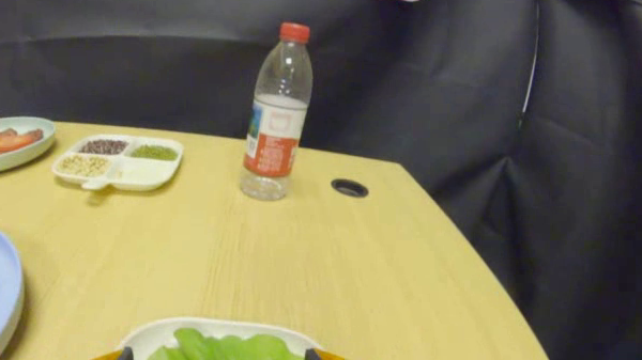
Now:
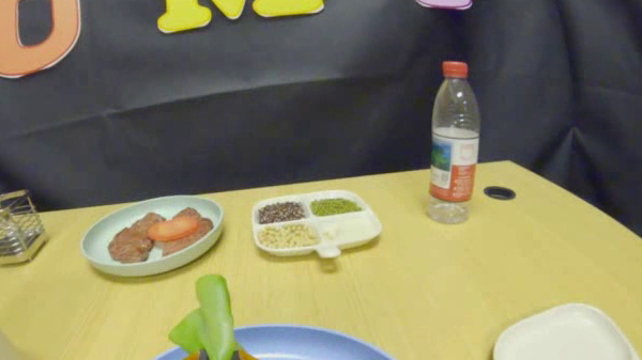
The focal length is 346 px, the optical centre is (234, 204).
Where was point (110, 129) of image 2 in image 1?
[21, 56]
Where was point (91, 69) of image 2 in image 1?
[23, 2]
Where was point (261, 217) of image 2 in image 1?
[83, 147]
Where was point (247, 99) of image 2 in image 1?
[142, 46]
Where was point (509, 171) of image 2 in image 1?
[388, 173]
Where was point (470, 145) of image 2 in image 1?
[285, 116]
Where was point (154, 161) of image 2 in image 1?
[48, 91]
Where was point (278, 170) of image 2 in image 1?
[153, 118]
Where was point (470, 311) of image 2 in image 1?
[172, 277]
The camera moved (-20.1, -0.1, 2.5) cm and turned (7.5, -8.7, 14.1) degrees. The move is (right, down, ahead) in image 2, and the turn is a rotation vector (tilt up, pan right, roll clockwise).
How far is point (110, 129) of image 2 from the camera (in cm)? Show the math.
Same point in image 1: (21, 56)
Lens distortion: too large to triangulate
Depth by eye ≈ 72.3 cm
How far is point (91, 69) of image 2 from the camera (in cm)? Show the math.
Same point in image 1: (23, 2)
Lens distortion: too large to triangulate
Depth by eye ≈ 67.2 cm
